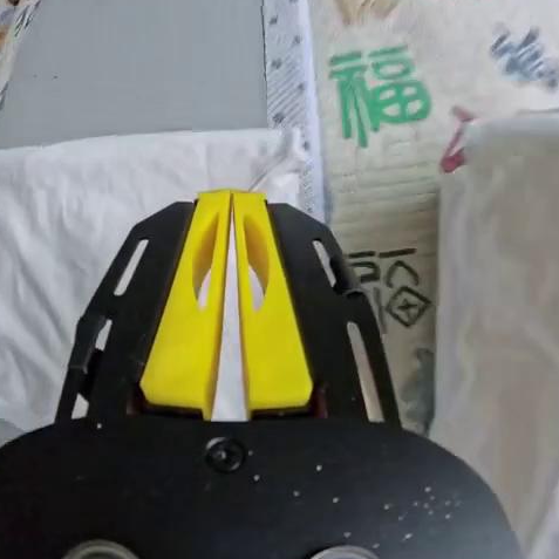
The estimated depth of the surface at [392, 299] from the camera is 12.6 in.
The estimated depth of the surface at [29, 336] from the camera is 13.4 in.
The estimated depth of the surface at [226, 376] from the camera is 12.5 in.
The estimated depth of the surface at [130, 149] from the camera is 12.4 in.
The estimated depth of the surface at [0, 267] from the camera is 14.0 in.
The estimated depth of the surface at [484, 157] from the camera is 8.0 in.
